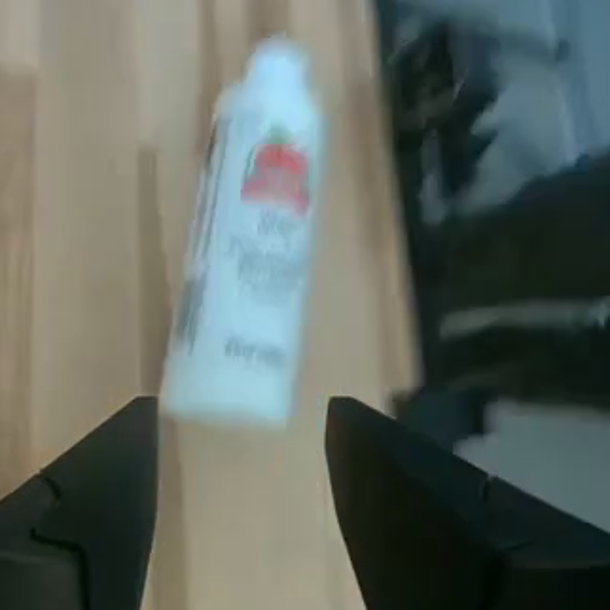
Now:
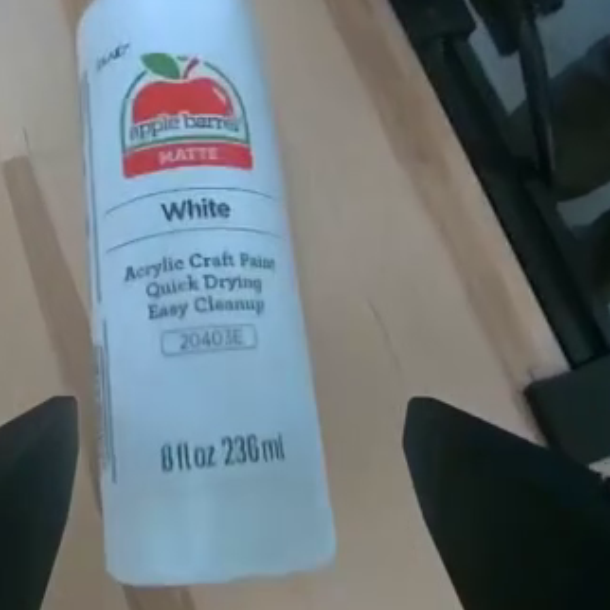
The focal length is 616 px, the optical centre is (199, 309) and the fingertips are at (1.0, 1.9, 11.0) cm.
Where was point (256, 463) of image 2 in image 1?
[270, 366]
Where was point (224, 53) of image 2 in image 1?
[309, 143]
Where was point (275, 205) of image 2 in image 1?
[310, 240]
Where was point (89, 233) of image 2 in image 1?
[204, 215]
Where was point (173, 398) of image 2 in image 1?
[239, 320]
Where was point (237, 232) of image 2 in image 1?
[292, 246]
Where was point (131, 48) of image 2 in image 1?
[263, 120]
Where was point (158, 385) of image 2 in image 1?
[233, 311]
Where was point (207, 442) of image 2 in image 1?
[251, 347]
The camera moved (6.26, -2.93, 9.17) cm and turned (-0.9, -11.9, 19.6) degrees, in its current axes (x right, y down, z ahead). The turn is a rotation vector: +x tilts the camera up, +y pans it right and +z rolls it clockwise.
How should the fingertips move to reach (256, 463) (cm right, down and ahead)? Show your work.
Same point in image 1: (270, 366)
Lens distortion: small
Corrected for the turn = (270, 366) rotated by (0.9, 11.9, -19.6) degrees = (417, 308)
Parallax in x = 417 - 256 = 161 px
Pixels from centre = 417 - 199 = 218 px
Depth = (focal length × move right - pixels from centre × move ahead) / parallax = (616 × 6.26 - 218 × 9.17) / 161 = (3856.16 - 1999.06) / 161 = 1857.1 / 161 = 11.5 cm
Right of the camera = (x - centre x) × depth / focal length = (256 - 199) × 11.5 / 616 = 1.1 cm
Down from the camera = (y - centre y) × depth / focal length = (463 - 309) × 11.5 / 616 = 2.9 cm
Offset = (right, down, depth) - fingertips = (1.1, 2.9, 11.5) - (1.0, 1.9, 11.0) = (0.1, 1.0, 0.5) cm
Between the fingers? maybe
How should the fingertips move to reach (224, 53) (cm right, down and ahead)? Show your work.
Same point in image 1: (309, 143)
Lens distortion: small
Corrected for the turn = (309, 143) rotated by (0.9, 11.9, -19.6) degrees = (377, 73)
Parallax in x = 377 - 224 = 153 px
Pixels from centre = 377 - 199 = 178 px
Depth = (focal length × move right - pixels from centre × move ahead) / parallax = (616 × 6.26 - 178 × 9.17) / 153 = (3856.16 - 1632.26) / 153 = 2223.9 / 153 = 14.5 cm
Right of the camera = (x - centre x) × depth / focal length = (224 - 199) × 14.5 / 616 = 0.6 cm
Down from the camera = (y - centre y) × depth / focal length = (53 - 309) × 14.5 / 616 = -6.0 cm
Offset = (right, down, depth) - fingertips = (0.6, -6.0, 14.5) - (1.0, 1.9, 11.0) = (-0.4, -7.9, 3.5) cm
Between the fingers? no
